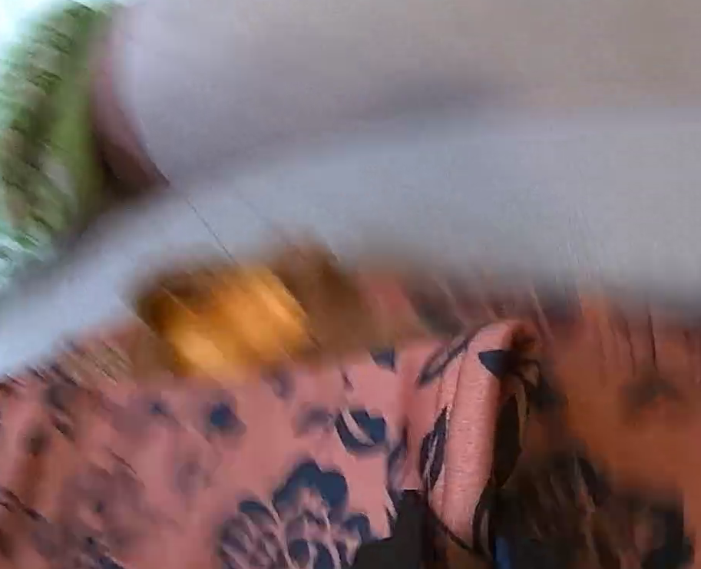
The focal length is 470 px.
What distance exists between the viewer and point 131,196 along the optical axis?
0.499 meters

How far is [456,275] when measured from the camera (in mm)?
261

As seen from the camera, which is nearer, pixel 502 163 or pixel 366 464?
pixel 366 464

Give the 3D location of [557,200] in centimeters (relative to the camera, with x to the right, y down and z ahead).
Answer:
(12.6, -5.7, 27.4)

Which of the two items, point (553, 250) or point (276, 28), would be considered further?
point (276, 28)

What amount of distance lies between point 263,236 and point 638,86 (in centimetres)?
30.9

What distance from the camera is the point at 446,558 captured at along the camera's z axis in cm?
9.6

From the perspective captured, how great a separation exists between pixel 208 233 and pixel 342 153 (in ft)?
0.423

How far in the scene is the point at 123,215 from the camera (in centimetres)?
47.9

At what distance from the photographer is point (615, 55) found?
0.963 ft

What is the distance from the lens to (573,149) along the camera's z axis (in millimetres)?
302

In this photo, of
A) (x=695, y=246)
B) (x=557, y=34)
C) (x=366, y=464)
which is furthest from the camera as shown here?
(x=557, y=34)

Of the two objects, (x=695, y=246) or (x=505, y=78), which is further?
(x=505, y=78)

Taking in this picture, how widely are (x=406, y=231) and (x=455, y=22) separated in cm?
17.9

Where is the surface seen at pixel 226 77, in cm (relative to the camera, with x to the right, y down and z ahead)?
(-12.1, -19.4, 40.2)

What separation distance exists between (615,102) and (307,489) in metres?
0.344

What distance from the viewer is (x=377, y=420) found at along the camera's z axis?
0.507ft

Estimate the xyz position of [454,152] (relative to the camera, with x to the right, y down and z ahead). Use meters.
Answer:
(0.074, -0.101, 0.342)

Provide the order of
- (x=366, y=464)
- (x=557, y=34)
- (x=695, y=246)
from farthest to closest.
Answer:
(x=557, y=34)
(x=695, y=246)
(x=366, y=464)

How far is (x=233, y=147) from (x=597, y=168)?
0.316 metres

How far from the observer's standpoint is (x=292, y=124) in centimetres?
40.5

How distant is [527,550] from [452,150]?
1.014 feet

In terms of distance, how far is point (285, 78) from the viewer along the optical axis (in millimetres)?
386
